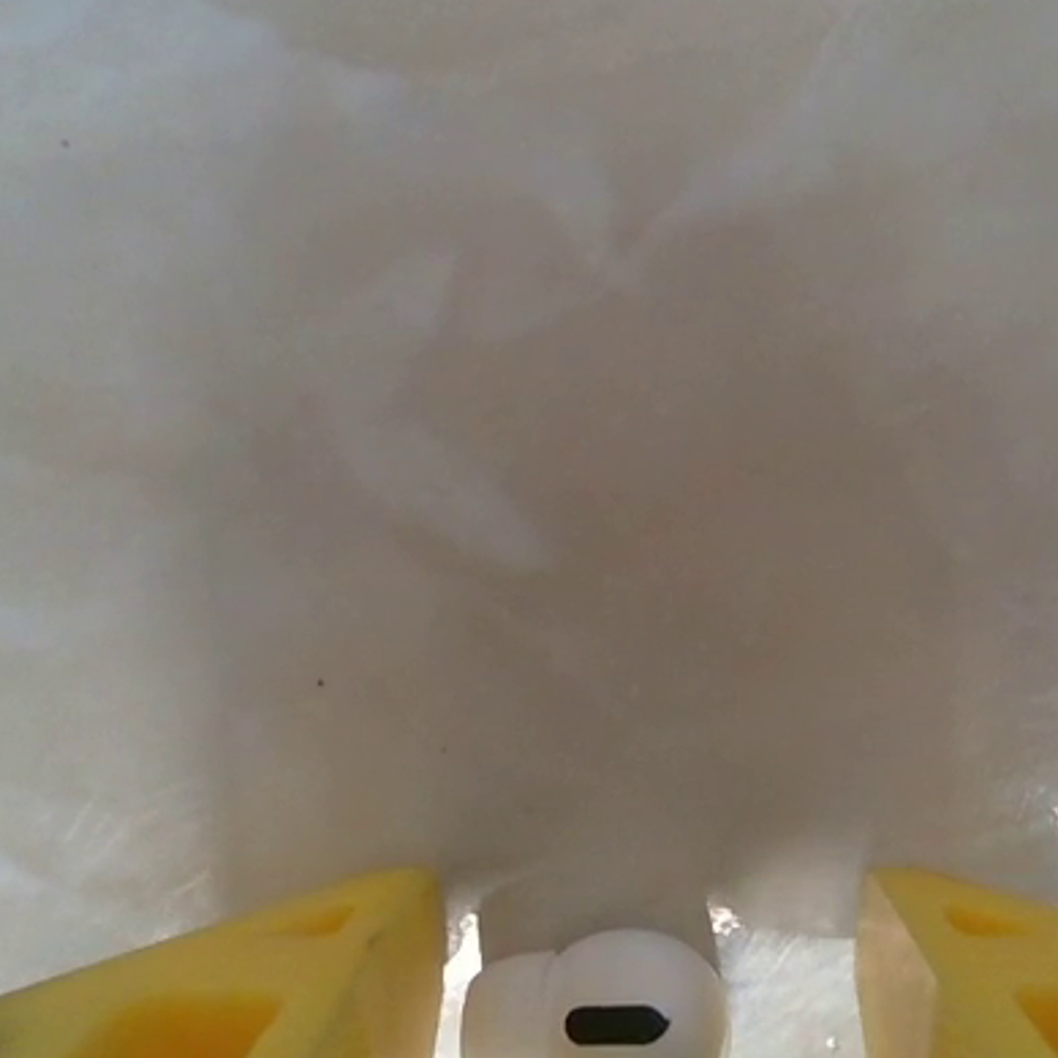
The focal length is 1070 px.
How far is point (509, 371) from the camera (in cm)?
8.3
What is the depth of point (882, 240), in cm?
8.3
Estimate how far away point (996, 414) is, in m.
0.087
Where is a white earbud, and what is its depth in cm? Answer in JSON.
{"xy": [605, 1032], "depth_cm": 8.3}
